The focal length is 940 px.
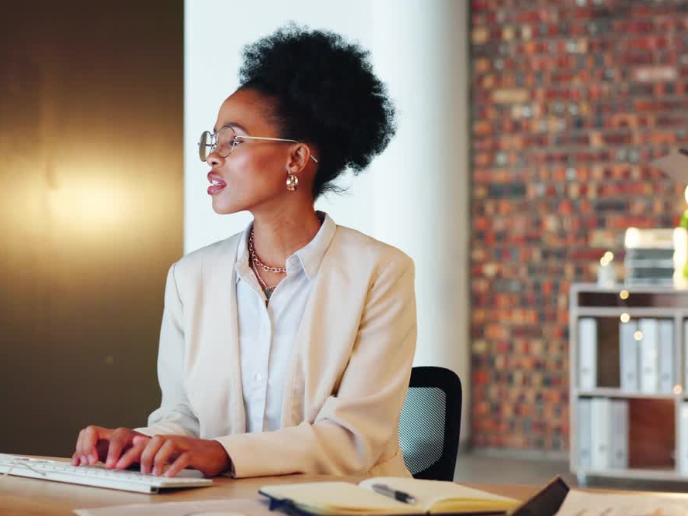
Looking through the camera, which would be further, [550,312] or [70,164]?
[550,312]

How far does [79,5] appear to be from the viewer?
2521 mm

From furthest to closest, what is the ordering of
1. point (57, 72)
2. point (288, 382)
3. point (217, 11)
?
point (217, 11) → point (57, 72) → point (288, 382)

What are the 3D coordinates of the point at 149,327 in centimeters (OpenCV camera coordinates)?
(-58, 21, 280)

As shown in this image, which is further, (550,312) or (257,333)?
(550,312)

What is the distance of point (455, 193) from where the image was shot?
17.3ft

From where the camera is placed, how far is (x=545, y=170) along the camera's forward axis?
17.5 feet

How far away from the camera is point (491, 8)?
543 cm

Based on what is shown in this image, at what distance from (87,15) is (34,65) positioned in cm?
26

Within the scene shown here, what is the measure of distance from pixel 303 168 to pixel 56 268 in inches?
35.8

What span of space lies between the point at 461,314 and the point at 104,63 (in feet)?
10.2

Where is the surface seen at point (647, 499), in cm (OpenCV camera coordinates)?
(36, 28, 113)

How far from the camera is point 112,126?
2.63 metres

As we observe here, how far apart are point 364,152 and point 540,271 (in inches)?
138

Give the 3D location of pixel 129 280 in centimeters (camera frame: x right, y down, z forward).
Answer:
(-63, 7, 272)

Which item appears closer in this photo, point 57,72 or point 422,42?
point 57,72

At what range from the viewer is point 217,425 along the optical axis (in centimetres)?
166

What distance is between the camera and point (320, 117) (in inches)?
73.9

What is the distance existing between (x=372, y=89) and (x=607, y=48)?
368cm

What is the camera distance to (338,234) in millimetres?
1784

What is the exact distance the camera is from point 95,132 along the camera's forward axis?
2.57m

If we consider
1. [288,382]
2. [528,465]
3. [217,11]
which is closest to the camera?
[288,382]

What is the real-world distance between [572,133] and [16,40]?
3656 mm
